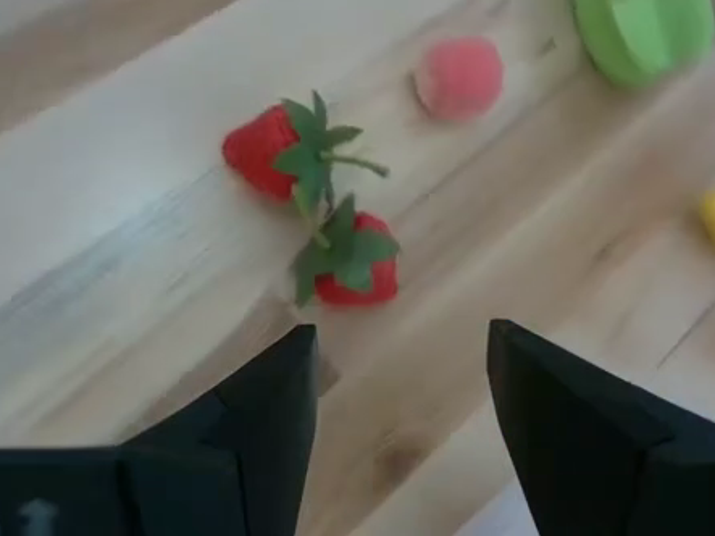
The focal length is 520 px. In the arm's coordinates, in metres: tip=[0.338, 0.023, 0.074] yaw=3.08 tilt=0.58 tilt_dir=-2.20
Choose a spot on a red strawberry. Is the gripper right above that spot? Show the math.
Red strawberry: at (344, 265)
Going straight down, the gripper lands at: (308, 337)
Offset right in the image ≈ 0.004 m
Offset up in the image ≈ 0.022 m
Image right, in the arm's axes = (cos(yaw), sin(yaw)) = (cos(3.08), sin(3.08)) = (-0.998, 0.062)
Image up, in the arm's axes = (-sin(yaw), cos(yaw)) = (-0.062, -0.998)
Move = offset right × image right + offset up × image up = 0.004 × (-0.998, 0.062) + 0.022 × (-0.062, -0.998) = (-0.005, -0.022) m
Target = tip + move = (0.338, 0.023) + (-0.005, -0.022) = (0.333, 0.001) m
Length of the move = √((-0.005)² + (-0.022)²) = 0.023 m
Lined up (within 0.02 m)? 0.023 ≥ 0.02, so no
